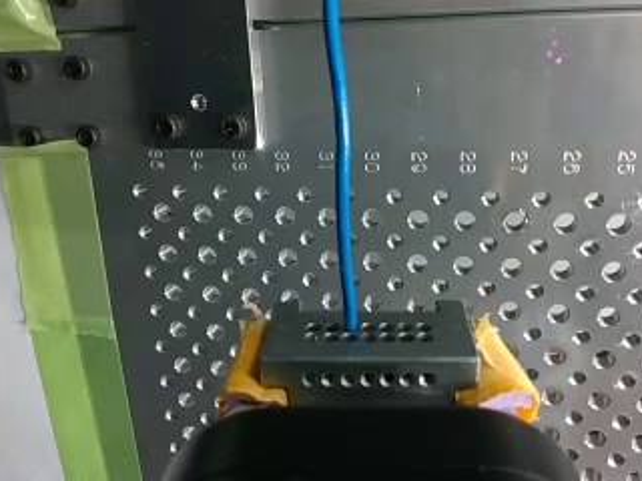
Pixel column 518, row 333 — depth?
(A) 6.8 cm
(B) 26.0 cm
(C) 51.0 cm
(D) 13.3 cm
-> (B)
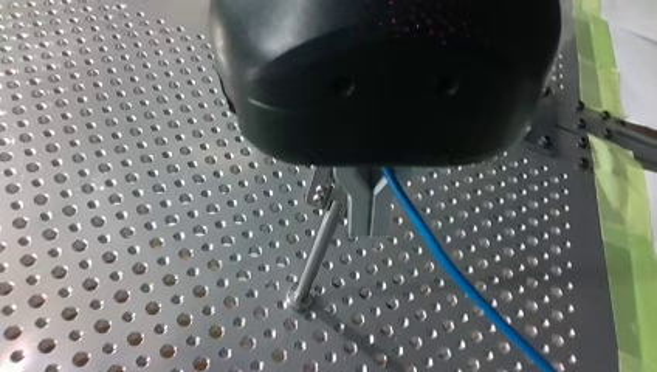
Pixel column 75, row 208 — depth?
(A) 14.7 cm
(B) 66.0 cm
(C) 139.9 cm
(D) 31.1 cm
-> (D)
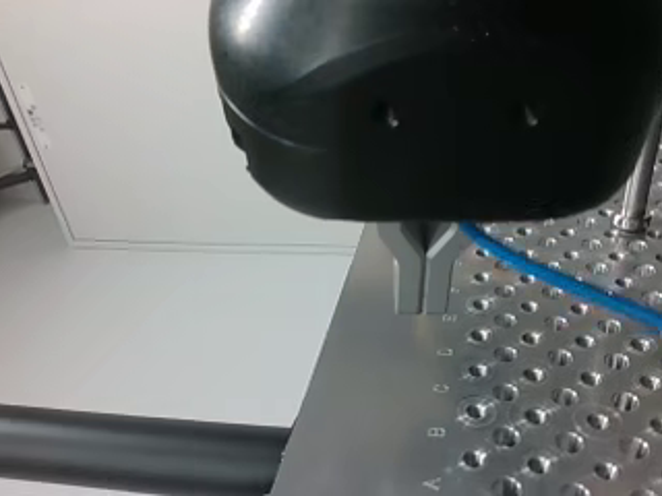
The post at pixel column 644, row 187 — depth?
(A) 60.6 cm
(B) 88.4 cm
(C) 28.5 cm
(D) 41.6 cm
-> (C)
